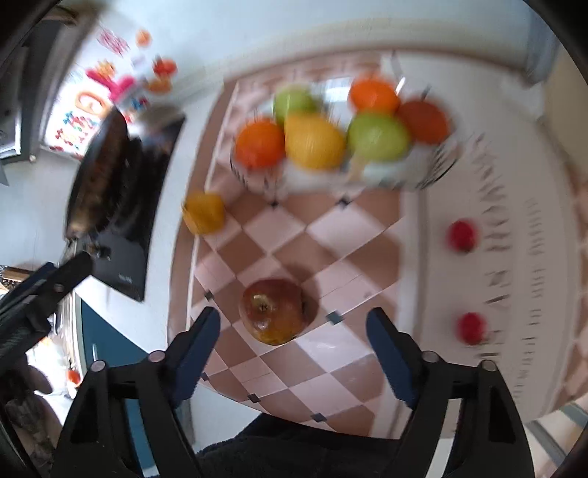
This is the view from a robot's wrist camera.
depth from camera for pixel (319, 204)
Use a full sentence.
Relative to the camera, pixel (319, 204) sits at a depth of 246 millimeters.

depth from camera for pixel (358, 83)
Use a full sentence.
Relative to the camera, pixel (358, 83) sits at a depth of 190 millimeters.

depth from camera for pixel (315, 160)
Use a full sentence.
Relative to the camera, pixel (315, 160) sits at a depth of 200 millimeters.

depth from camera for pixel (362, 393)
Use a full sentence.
Relative to the camera, pixel (362, 393) sits at a depth of 192 millimeters.

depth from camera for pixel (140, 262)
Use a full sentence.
Relative to the camera, pixel (140, 262) sits at a depth of 364 millimeters.

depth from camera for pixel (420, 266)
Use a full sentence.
Relative to the camera, pixel (420, 266) sits at a depth of 195 millimeters.

